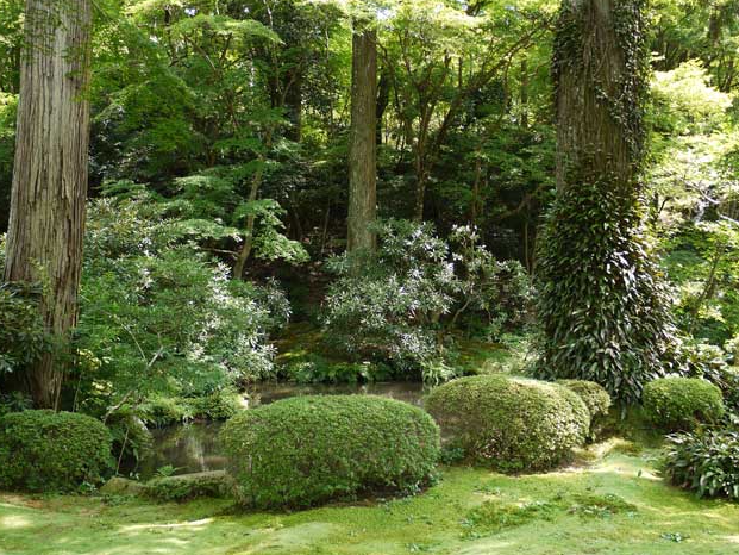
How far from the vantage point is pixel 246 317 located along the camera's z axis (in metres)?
8.25

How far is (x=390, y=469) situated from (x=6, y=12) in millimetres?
5468

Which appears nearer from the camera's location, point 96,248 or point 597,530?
point 597,530

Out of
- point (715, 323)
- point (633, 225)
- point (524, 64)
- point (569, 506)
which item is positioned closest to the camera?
point (569, 506)

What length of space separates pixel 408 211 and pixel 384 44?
4.54m

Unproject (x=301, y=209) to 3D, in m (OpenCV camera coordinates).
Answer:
(-2.06, -2.06, 18.71)

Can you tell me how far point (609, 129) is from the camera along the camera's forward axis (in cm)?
750

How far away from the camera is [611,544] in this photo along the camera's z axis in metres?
3.51

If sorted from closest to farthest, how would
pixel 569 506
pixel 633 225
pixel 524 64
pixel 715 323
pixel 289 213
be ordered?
pixel 569 506
pixel 633 225
pixel 715 323
pixel 524 64
pixel 289 213

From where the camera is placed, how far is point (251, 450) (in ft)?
13.6

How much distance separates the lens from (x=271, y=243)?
44.3 ft

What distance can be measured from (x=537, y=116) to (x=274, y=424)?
15.7 metres

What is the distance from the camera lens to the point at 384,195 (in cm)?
1711

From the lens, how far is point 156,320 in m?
6.68

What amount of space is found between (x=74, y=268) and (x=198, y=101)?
7.23 m

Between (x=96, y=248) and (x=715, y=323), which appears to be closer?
(x=96, y=248)

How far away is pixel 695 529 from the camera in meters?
3.90

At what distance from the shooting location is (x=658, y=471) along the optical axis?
211 inches

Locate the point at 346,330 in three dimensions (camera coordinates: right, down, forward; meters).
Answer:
(-0.46, 1.07, 12.54)

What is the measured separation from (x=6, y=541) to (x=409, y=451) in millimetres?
2548

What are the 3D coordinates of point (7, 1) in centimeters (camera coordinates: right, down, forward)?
(-372, -283, 629)

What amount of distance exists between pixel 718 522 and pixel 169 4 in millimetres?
13749

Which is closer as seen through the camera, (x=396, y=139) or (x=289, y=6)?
(x=289, y=6)
